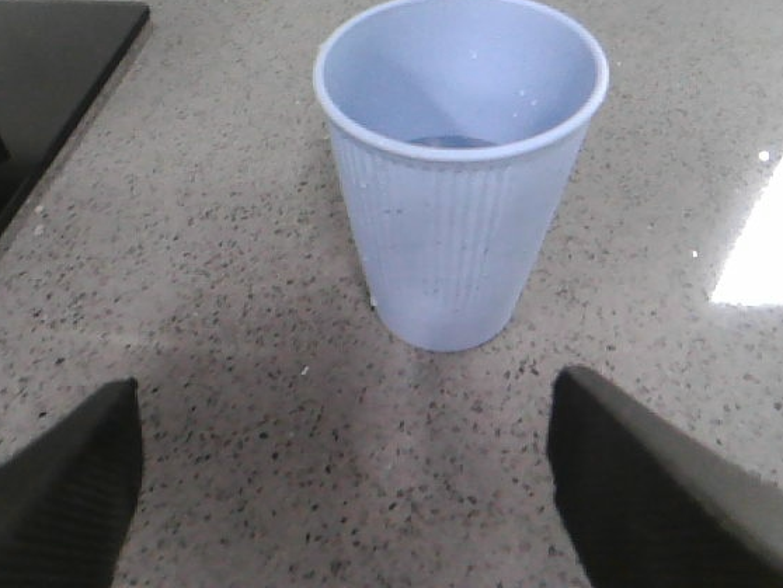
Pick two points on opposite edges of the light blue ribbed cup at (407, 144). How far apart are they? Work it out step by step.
Real size ≈ 7.3 cm
Opposite edges: (325, 110), (556, 207)
Size in the image = √((556 − 325)² + (207 − 110)²) = 251 px
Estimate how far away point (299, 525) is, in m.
0.21
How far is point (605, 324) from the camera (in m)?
0.26
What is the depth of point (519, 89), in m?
0.23
